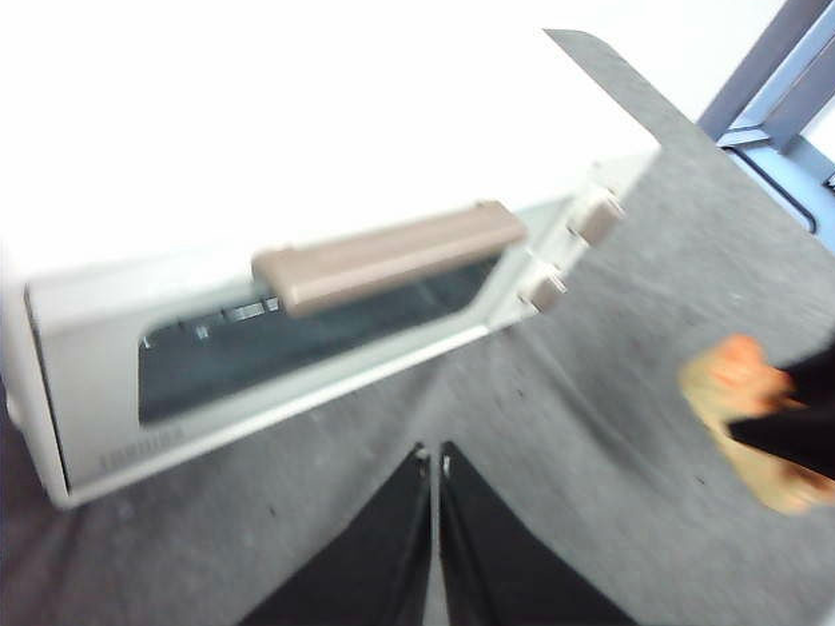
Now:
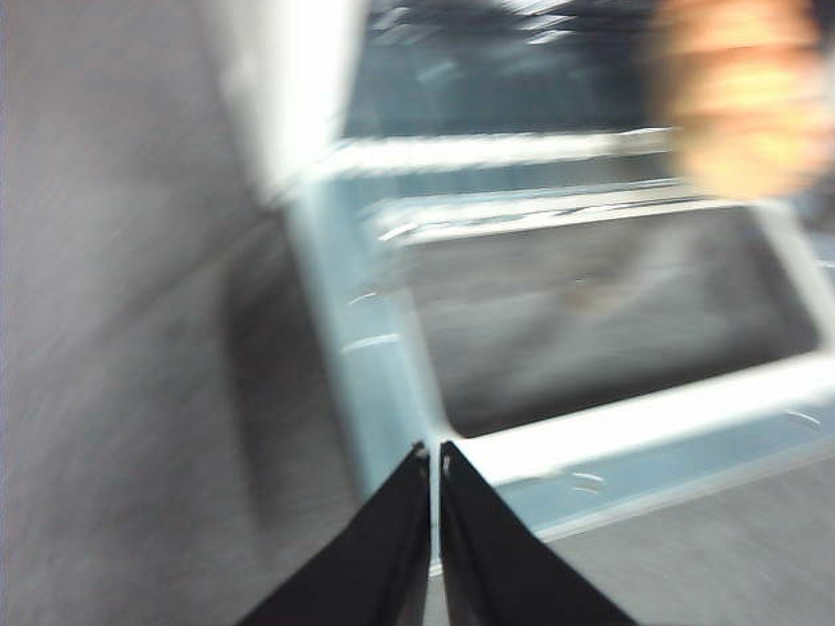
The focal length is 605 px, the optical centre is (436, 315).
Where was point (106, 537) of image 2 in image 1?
out of view
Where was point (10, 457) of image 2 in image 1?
out of view
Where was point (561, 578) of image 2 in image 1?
on the gripper
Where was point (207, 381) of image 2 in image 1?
out of view
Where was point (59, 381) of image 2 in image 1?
out of view
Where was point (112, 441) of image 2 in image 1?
out of view
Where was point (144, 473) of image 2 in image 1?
out of view
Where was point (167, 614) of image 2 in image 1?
out of view
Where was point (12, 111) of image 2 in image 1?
out of view
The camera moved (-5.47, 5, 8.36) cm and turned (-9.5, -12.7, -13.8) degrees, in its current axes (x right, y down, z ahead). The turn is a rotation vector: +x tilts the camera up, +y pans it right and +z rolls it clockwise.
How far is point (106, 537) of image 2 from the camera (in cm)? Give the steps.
In image 1: out of view, so can't triangulate
Estimated depth ≈ 21.9 cm
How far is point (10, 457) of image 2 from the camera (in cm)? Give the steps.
In image 1: out of view, so can't triangulate
Estimated depth ≈ 22.0 cm
